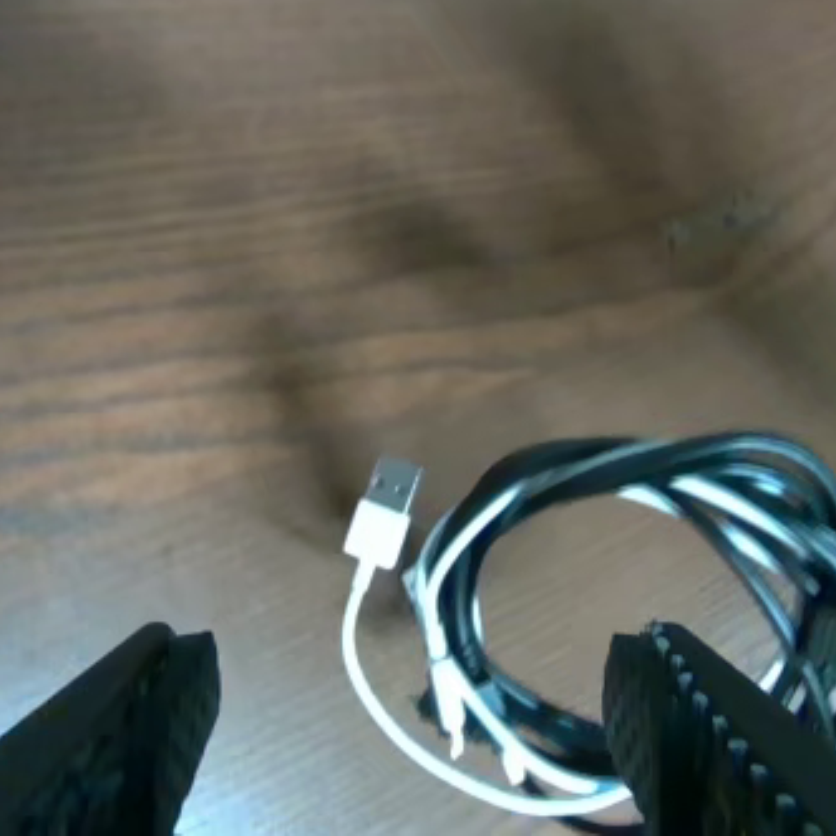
(1) how far till the fingertips are even with the coil at (638, 570)
Solution: 8.5 inches.
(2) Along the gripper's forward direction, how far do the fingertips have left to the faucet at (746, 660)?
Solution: No faucet in this image.
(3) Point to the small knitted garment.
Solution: Not in view.
